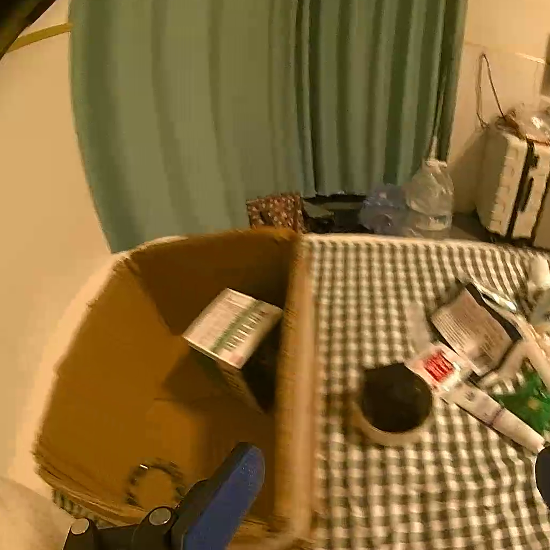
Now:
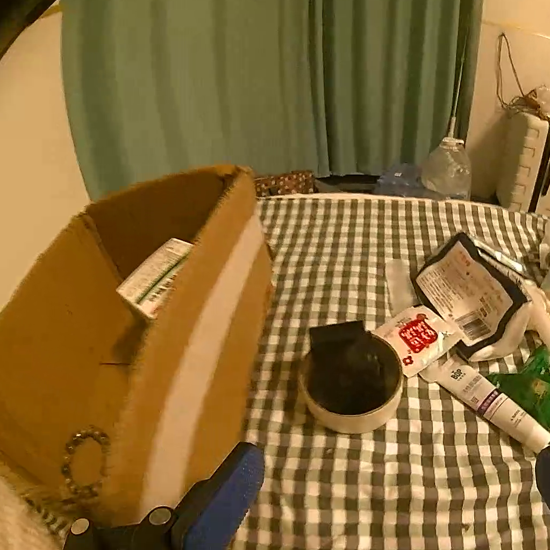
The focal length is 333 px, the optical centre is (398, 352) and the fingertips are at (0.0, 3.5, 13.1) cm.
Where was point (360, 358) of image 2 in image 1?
[403, 390]
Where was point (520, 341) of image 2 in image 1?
[516, 368]
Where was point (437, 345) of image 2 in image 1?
[455, 375]
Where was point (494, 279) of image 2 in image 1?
[495, 321]
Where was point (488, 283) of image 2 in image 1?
[491, 324]
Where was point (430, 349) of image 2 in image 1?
[450, 378]
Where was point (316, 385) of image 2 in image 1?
[369, 412]
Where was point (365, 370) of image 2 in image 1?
[407, 399]
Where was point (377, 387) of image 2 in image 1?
[416, 411]
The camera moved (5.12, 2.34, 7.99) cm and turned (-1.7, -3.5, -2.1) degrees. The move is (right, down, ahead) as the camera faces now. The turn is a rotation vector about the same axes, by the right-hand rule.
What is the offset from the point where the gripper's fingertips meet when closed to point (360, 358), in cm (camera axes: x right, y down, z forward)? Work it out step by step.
Match in image 1: (403, 390)
Lens distortion: small
Without the rotation = (403, 390) rotated by (1.7, 3.5, 2.1) degrees = (422, 381)
Shift in x = 422 - 360 = 62 px
Pixels from centre = 422 - 398 = 24 px
Depth = (focal length * move right - pixels from centre * move ahead) / shift = (333 * 5.12 - 24 * 7.99) / 62 = (1704.96 - 191.76) / 62 = 1513.2 / 62 = 24.4 cm
Right of the camera = (x - centre x) * depth / focal length = (360 - 398) * 24.4 / 333 = -2.8 cm
Down from the camera = (y - centre y) * depth / focal length = (358 - 352) * 24.4 / 333 = 0.4 cm
From the fingertips = (right, down, depth) - fingertips = (-2.8, 0.4, 24.4) - (0.0, 3.5, 13.1) = (-2.8, -3.1, 11.3) cm
Would the fingertips close on that exact spot? no
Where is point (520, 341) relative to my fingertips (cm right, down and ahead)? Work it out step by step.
Match in image 1: (516, 368)
Lens distortion: too large to triangulate
Depth ~ 28.3 cm
Right of the camera ~ 10.9 cm
Down from the camera ~ -0.9 cm
From the fingertips = (right, down, depth) - fingertips = (10.9, -0.9, 28.3) - (0.0, 3.5, 13.1) = (10.9, -4.4, 15.2) cm
Would the fingertips close on that exact spot? no
